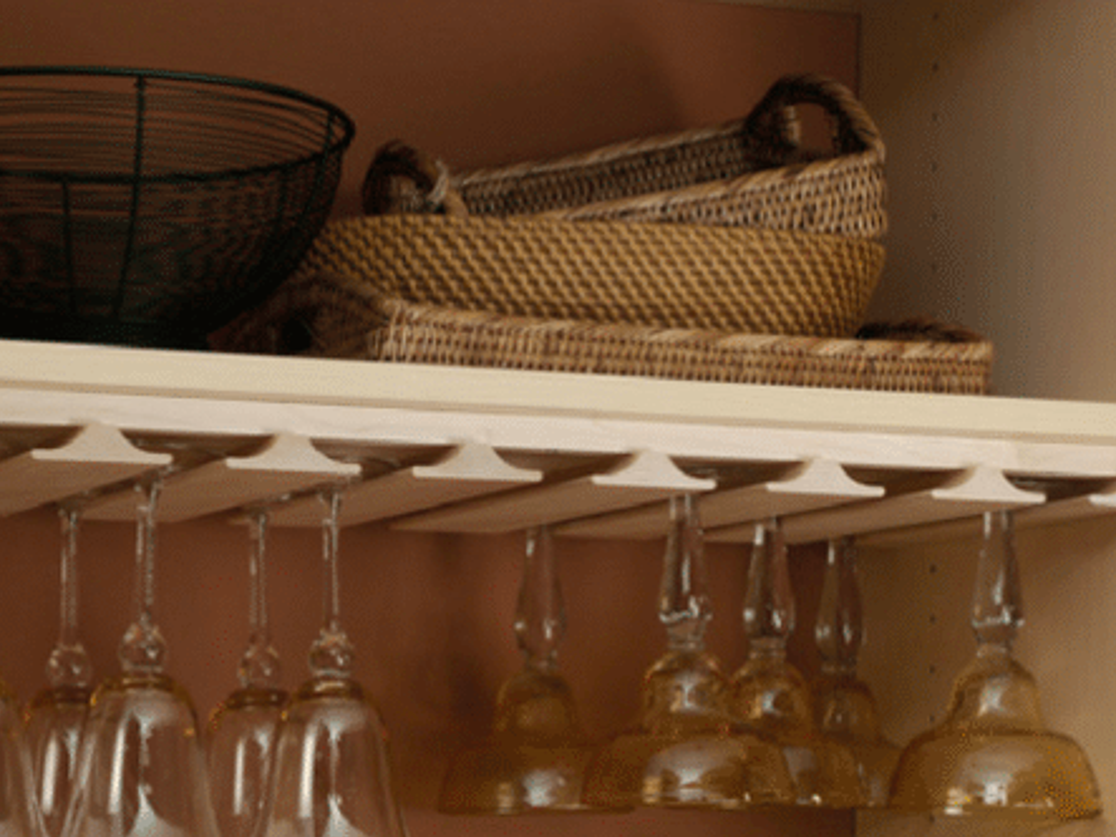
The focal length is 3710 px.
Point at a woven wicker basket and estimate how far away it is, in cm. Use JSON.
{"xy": [605, 344], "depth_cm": 207.6}
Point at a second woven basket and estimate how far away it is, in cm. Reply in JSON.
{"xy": [610, 268], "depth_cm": 212.0}
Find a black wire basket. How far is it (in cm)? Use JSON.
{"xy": [109, 195], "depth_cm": 206.1}
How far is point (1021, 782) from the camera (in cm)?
216.2
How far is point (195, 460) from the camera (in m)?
2.053
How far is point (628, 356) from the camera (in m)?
2.081
